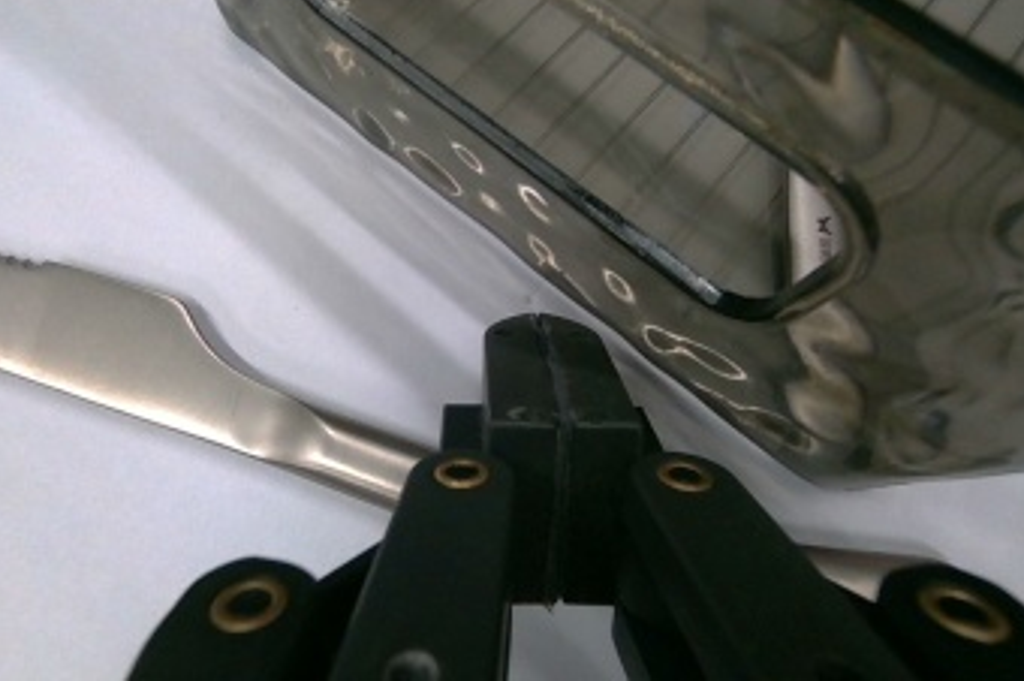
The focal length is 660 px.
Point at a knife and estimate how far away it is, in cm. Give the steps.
Pixel: (88, 332)
Edges: (104, 405), (144, 288)
Size in pixels = sqrt((144 - 104)**2 + (405 - 288)**2) = 124 px
True size ~ 2.1 cm
Distance from the camera = focal length * true size / size in pixels = 660 * 2.1 / 124 = 11.2 cm
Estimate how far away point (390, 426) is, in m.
0.11
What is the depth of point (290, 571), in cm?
5.7
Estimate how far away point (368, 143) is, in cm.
12.4
